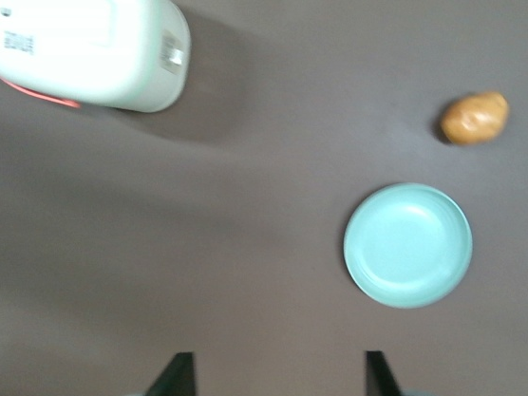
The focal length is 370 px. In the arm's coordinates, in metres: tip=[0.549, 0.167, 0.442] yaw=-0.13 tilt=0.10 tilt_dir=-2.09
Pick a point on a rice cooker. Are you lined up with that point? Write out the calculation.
Rice cooker: at (94, 53)
Going straight down, the gripper lands at: (311, 202)
Offset right in the picture: about -0.221 m
Offset up in the picture: about 0.188 m
Picture right, in the arm's axes = (cos(yaw), sin(yaw)) = (cos(-0.13), sin(-0.13)) = (0.992, -0.130)
Picture up, in the arm's axes = (-sin(yaw), cos(yaw)) = (0.130, 0.992)
Move = offset right * picture right + offset up * picture up = -0.221 * (0.992, -0.130) + 0.188 * (0.130, 0.992) = (-0.195, 0.215) m
Target = tip + move = (0.549, 0.167) + (-0.195, 0.215) = (0.354, 0.382) m
Distance to move = sqrt((-0.195)^2 + 0.215^2) = 0.290 m
Lined up (within 0.02 m)? 0.290 >= 0.02, so no
